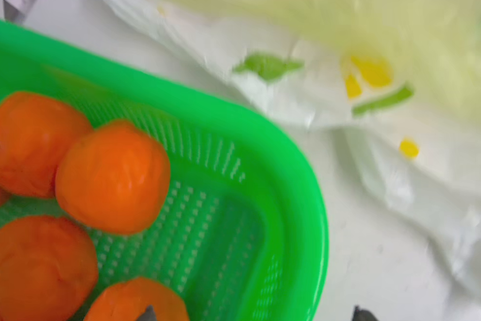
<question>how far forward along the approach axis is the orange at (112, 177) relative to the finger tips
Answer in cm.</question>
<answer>10.0 cm</answer>
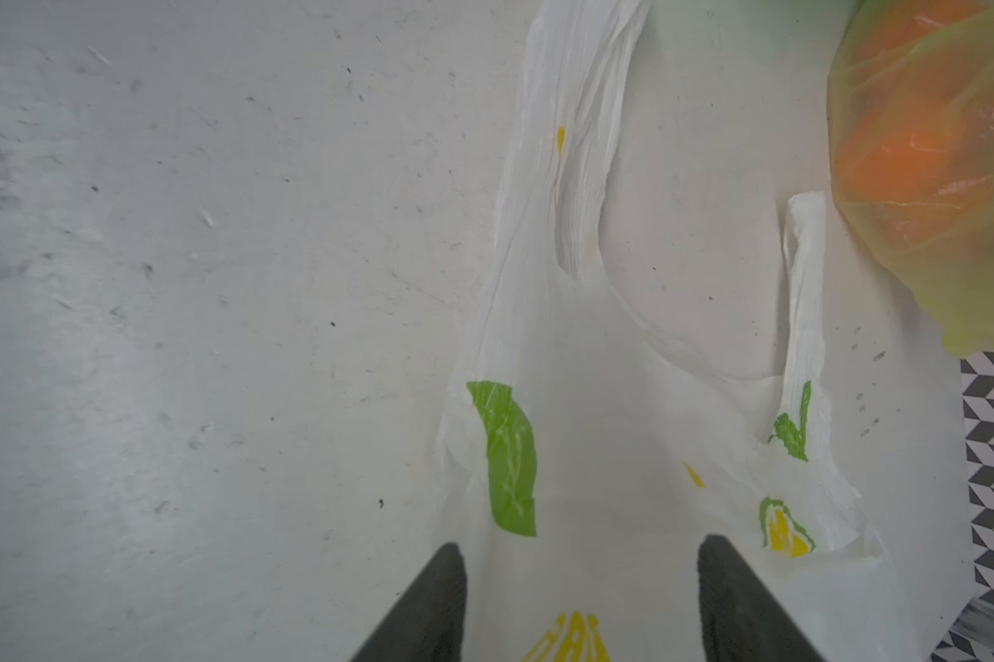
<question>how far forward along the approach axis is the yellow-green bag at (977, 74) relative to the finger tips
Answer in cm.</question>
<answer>19.8 cm</answer>
